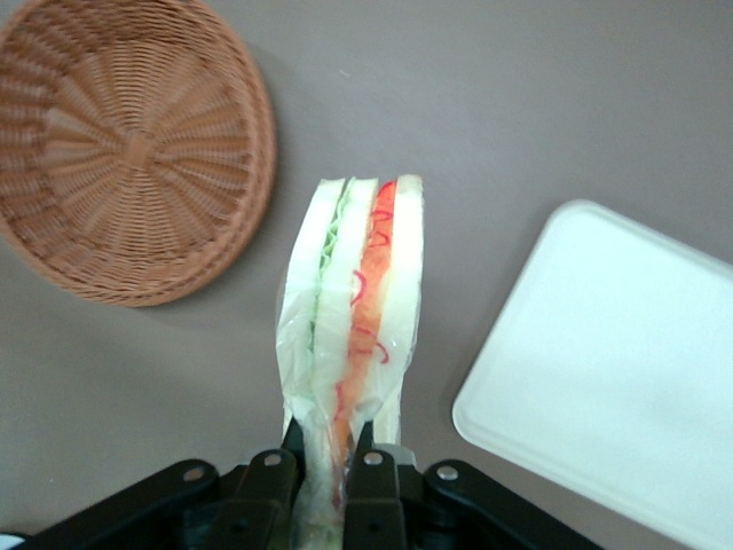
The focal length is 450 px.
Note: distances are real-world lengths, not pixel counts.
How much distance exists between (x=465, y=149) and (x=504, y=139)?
3.8 centimetres

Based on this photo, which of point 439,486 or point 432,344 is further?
point 432,344

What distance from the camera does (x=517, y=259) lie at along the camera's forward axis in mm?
439

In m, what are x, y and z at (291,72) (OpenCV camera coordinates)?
(-0.076, -0.202, 0.430)

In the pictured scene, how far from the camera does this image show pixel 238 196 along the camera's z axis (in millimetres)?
437

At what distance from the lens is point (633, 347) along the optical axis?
440 millimetres

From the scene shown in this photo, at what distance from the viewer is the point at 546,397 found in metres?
0.452

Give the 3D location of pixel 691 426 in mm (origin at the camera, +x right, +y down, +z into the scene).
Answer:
(326, 148, 447)

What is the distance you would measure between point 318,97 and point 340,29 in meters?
0.067

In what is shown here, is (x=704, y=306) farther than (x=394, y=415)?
Yes

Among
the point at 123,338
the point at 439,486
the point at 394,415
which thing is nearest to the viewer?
the point at 439,486

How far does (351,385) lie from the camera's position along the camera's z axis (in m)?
0.140

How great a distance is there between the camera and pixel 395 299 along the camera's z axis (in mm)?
150

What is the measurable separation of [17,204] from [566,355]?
1.847 ft

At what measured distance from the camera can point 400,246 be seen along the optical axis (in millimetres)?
162

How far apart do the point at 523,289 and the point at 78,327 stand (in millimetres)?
476

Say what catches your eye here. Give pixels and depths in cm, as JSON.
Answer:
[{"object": "basket", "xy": [120, 143], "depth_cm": 44.0}, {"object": "sandwich", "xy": [353, 298], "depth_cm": 14.8}, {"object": "tray", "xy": [613, 372], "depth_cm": 44.5}]

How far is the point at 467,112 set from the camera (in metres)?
0.424
